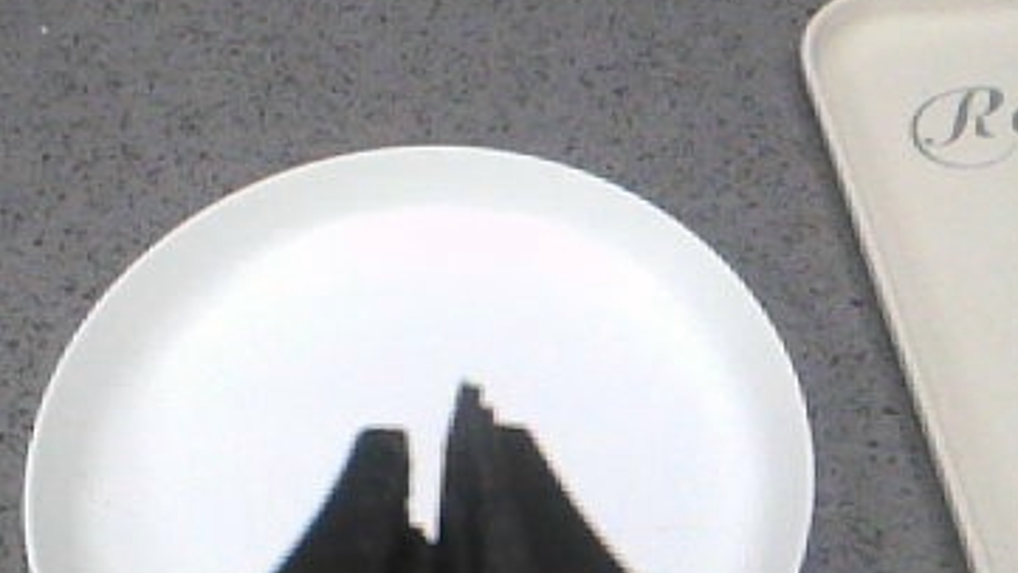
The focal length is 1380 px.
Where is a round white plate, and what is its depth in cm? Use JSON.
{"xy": [325, 303], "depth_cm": 37.9}
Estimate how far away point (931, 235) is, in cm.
37.8
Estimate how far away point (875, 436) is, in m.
0.344
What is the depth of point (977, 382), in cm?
34.6
